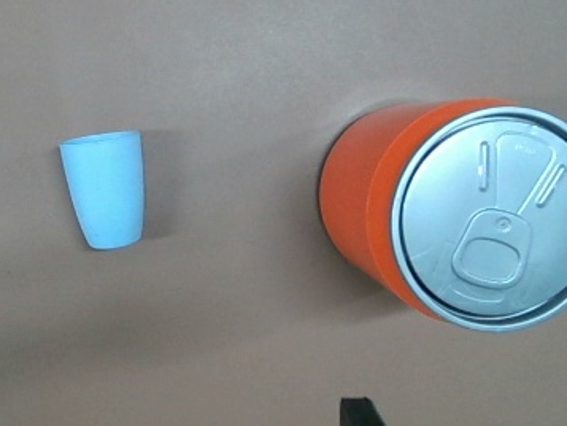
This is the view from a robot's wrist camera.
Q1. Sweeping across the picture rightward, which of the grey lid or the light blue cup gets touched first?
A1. the light blue cup

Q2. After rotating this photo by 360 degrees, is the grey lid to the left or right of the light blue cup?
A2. right

